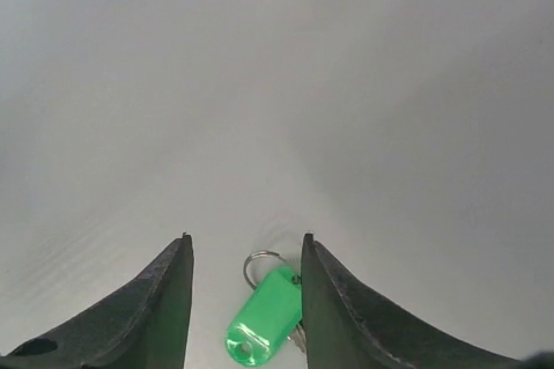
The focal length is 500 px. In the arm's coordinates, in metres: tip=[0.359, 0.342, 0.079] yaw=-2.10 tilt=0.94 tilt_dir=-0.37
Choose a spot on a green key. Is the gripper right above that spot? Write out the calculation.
Green key: at (265, 322)
Going straight down, the gripper lands at: (278, 236)
Error right in the picture ≈ -0.004 m
Error up in the picture ≈ -0.035 m
Picture right, in the arm's axes = (cos(yaw), sin(yaw)) = (cos(-2.10), sin(-2.10)) = (-0.505, -0.863)
Picture up, in the arm's axes = (-sin(yaw), cos(yaw)) = (0.863, -0.505)
Move = error right * picture right + error up * picture up = -0.004 * (-0.505, -0.863) + (-0.035) * (0.863, -0.505) = (-0.028, 0.021) m
Goal = tip + move = (0.359, 0.342) + (-0.028, 0.021) = (0.331, 0.363) m
Distance to move = sqrt((-0.028)^2 + 0.021^2) = 0.035 m
Lined up (within 0.02 m)? 0.035 >= 0.02, so no
